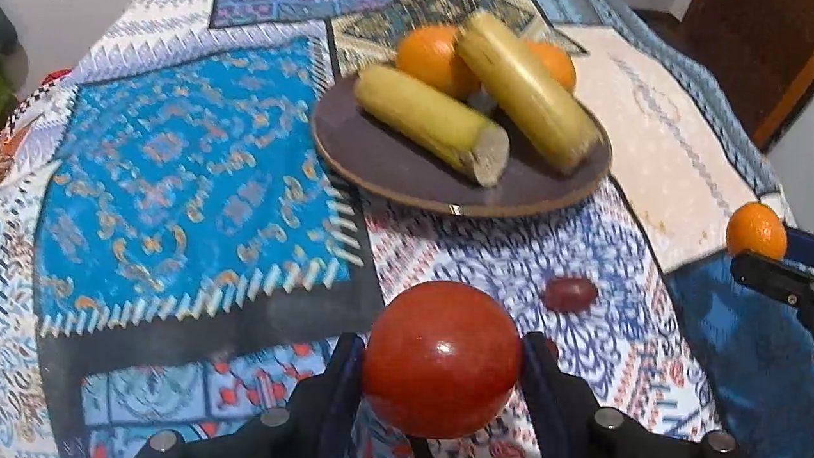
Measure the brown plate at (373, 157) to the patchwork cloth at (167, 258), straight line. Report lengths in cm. 13.5 cm
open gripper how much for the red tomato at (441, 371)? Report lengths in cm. 4.3 cm
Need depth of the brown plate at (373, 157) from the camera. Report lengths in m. 0.218 m
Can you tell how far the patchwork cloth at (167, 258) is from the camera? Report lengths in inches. 7.2 in
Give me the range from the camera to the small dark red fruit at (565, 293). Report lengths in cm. 19.4 cm
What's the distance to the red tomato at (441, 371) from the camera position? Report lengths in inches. 3.8 in
